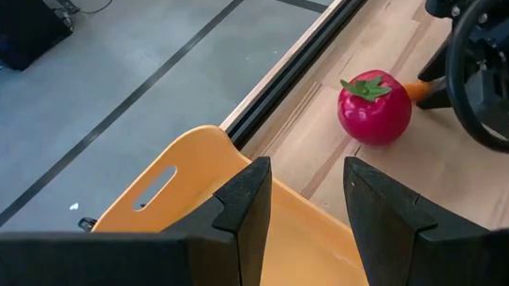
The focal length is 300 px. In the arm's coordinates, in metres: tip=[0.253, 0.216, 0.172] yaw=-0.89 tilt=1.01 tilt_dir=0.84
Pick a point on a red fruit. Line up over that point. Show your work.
Red fruit: pixel (373, 101)
Where the gripper would land: (348, 269)
Gap right in the picture ≈ 0.041 m
Gap up in the picture ≈ 0.120 m
Picture right, in the arm's axes = (cos(yaw), sin(yaw)) = (cos(-0.89), sin(-0.89)) = (0.629, -0.777)
Picture up, in the arm's axes = (-sin(yaw), cos(yaw)) = (0.777, 0.629)
Move = gap right · picture right + gap up · picture up = 0.041 · (0.629, -0.777) + 0.120 · (0.777, 0.629) = (0.119, 0.044) m
Target = tip + move = (0.253, 0.216) + (0.119, 0.044) = (0.372, 0.260) m
Distance to move = √(0.119² + 0.044²) = 0.127 m
Already lined up (within 0.02 m)? 0.127 ≥ 0.02, so no
